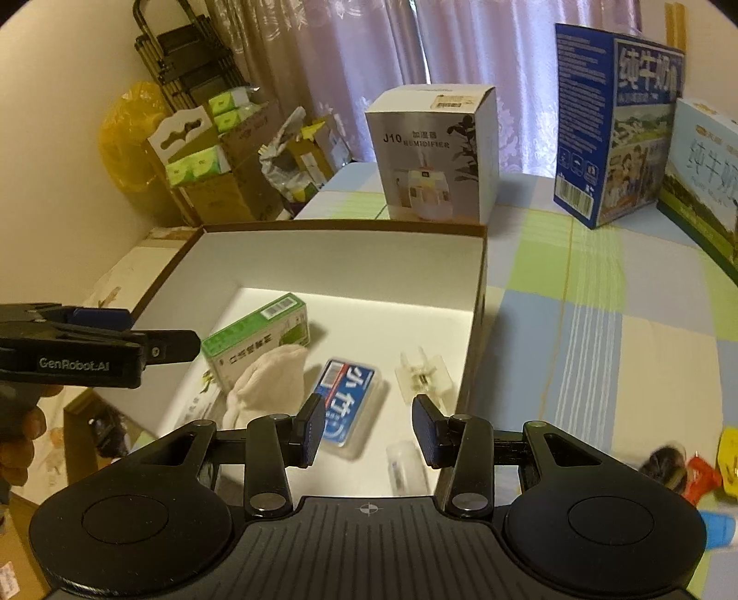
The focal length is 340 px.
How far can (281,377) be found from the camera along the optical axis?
0.30 m

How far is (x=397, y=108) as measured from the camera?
333 mm

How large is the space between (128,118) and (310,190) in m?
0.86

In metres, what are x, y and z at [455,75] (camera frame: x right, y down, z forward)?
(0.338, -0.942, 1.066)

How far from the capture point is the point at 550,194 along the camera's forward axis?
45.9cm

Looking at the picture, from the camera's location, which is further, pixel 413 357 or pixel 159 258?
pixel 159 258

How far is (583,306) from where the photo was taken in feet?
1.07

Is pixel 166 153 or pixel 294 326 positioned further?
pixel 166 153

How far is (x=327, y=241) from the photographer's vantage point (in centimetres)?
33.8

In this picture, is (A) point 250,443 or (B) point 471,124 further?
(B) point 471,124

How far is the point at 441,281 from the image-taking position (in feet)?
1.09

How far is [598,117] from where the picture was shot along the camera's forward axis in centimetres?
28.4

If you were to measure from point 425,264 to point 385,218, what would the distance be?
20.2cm

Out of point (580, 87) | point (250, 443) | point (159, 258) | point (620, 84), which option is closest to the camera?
point (250, 443)

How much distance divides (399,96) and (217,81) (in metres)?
1.58

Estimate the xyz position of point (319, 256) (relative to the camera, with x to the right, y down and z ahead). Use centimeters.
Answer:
(-5.1, -6.6, 35.9)

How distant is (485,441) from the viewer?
8.0 centimetres

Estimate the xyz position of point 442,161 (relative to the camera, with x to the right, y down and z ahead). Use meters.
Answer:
(0.083, -0.177, 0.355)

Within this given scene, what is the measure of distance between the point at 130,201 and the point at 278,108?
31.60 inches

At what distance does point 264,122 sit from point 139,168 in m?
0.56

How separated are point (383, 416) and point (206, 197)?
107.5cm

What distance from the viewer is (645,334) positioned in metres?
0.28

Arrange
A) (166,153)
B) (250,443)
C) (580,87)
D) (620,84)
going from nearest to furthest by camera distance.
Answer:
(250,443) < (620,84) < (580,87) < (166,153)
